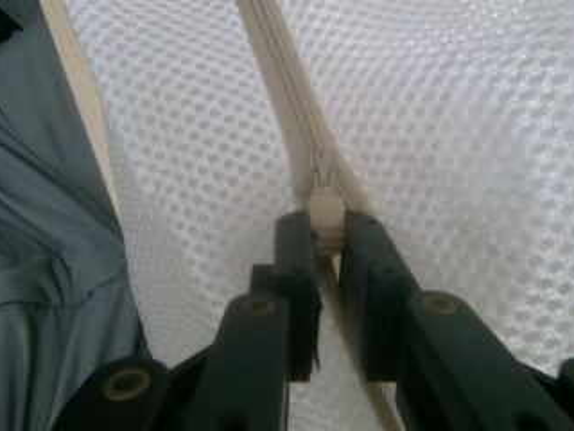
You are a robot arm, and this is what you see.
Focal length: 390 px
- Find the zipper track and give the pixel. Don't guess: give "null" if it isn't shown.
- (280, 81)
